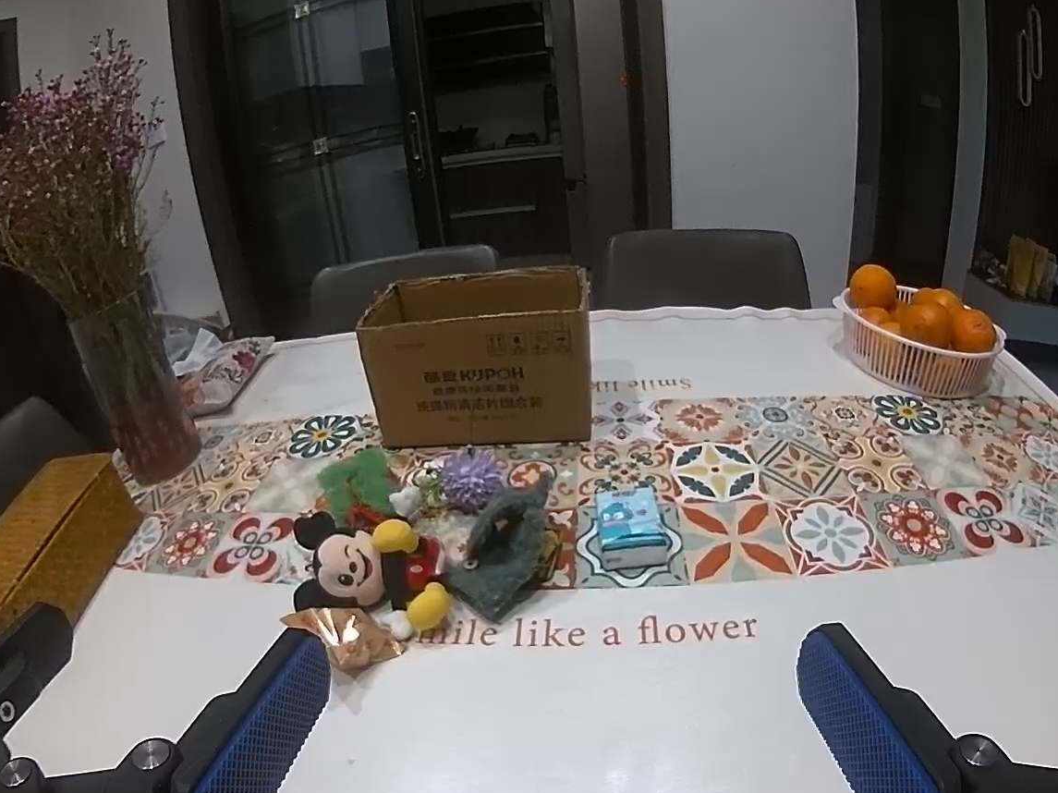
### When the blue tissue pack and the shiny gold wrapped packet at 346,639 are slid together sideways, which edge of the shiny gold wrapped packet at 346,639 makes contact, right or left?
Right.

### Reading the picture upward from its lower edge, which comes last, the green fuzzy toy at 359,481 or the shiny gold wrapped packet at 346,639?
The green fuzzy toy.

### To swap the places of the blue tissue pack and the mouse plush toy at 369,560, which way in the image must the blue tissue pack move, right or left?
Left.

